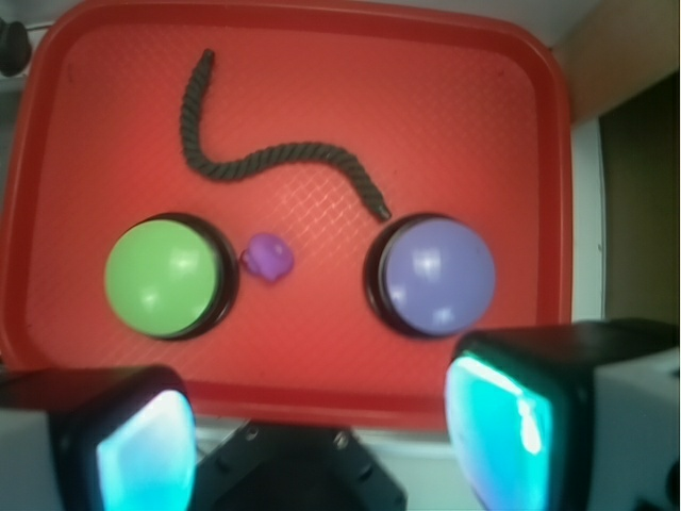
If a crop mistakenly cut the green button @ (162, 276) out of the photo, which half was kept, left or right?
right

Taking x as the pixel column, increasing rightward, which object would argmax over x return: the green button @ (162, 276) or the purple-blue domed button @ (429, 268)?
the purple-blue domed button

If the camera panned left, would the red tray @ (448, 103)'s distance from the centre of the view grow?
yes

Starting from the middle of the photo, should the arm slide right or left to avoid the red tray @ (448, 103)?
left

